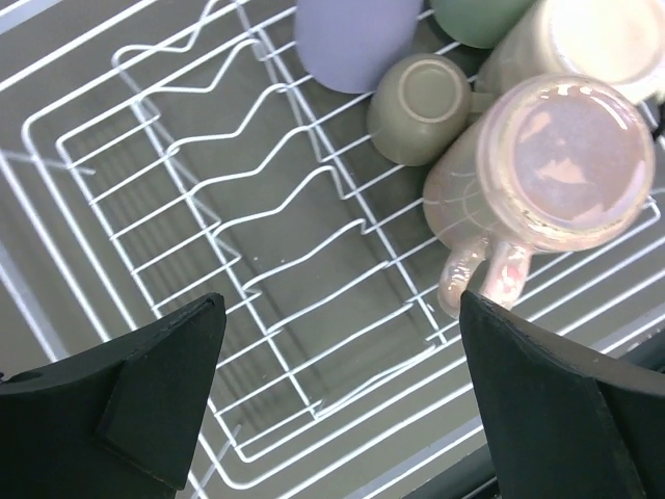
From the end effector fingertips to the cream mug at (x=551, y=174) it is 0.115 meters.
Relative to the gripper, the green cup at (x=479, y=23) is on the right.
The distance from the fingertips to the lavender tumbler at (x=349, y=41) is 0.170 meters.
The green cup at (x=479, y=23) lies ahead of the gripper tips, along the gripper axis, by 0.219 meters.
